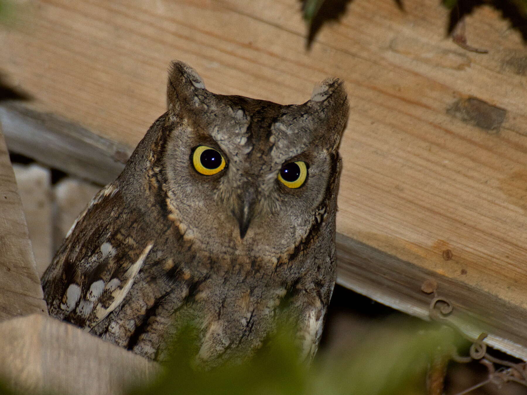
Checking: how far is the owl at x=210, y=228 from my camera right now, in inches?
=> 10.8 inches from the camera.
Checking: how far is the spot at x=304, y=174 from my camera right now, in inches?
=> 10.8 inches from the camera.
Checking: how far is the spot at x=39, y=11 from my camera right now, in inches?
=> 12.2 inches from the camera.
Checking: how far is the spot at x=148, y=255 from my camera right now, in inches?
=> 10.9 inches from the camera.
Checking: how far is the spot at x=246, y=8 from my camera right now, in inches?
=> 11.8 inches from the camera.
